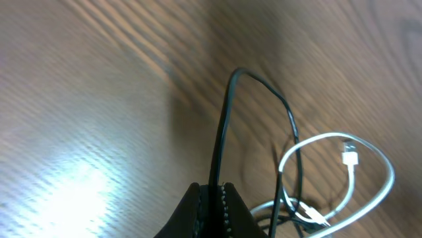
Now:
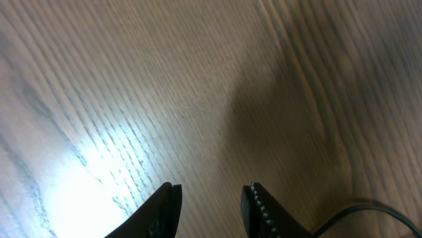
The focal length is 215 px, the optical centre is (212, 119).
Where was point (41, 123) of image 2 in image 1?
out of view
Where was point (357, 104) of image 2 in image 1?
[208, 61]
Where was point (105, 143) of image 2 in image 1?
out of view
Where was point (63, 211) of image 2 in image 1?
out of view
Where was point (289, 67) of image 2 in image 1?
[125, 50]
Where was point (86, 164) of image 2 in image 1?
out of view
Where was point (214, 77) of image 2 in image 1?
[49, 88]
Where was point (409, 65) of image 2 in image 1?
[239, 10]
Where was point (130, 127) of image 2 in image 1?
out of view
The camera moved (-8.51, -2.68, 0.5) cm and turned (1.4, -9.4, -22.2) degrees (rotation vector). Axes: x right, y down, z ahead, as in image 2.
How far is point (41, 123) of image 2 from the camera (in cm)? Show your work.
Match in image 1: out of view, so can't triangulate
Depth ≈ 17.5 cm
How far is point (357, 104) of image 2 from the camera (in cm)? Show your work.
Match in image 1: (208, 61)
Lens distortion: small
With the camera's turn undone = (208, 61) rotated by (-1.4, 9.4, 22.2) degrees = (264, 75)
Disparity in x = 264 - 357 = -93 px
Pixels from centre = 264 - 212 = 52 px
Depth = (focal length × move right - pixels from centre × move ahead) / disparity = (215 × (-8.51) - 52 × 0.5) / (-93) = (-1829.65 - 26) / (-93) = -1855.65 / (-93) = 20.0 cm
